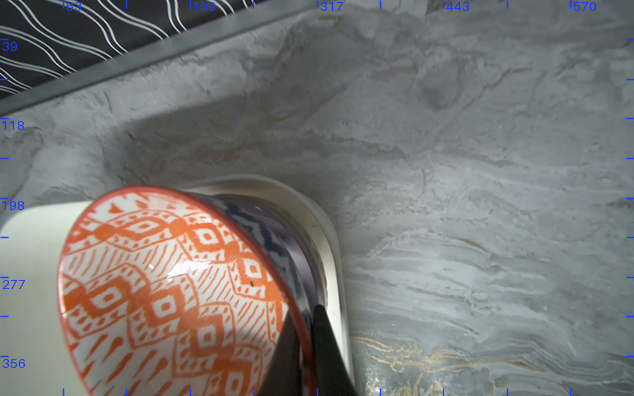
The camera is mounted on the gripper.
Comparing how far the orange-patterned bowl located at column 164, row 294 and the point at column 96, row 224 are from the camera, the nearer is the point at column 96, row 224.
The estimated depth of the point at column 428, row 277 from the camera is 166 mm.
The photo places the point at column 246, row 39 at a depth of 203 mm.
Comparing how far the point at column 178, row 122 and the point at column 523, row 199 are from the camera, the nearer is the point at column 523, row 199.
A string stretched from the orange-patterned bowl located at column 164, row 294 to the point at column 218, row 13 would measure 248 mm.
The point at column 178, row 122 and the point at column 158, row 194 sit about 149 mm from each other.
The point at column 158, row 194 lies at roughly 98 mm from the camera.
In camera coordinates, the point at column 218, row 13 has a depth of 228 mm.
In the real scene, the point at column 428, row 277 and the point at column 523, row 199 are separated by 82 mm, point to point.
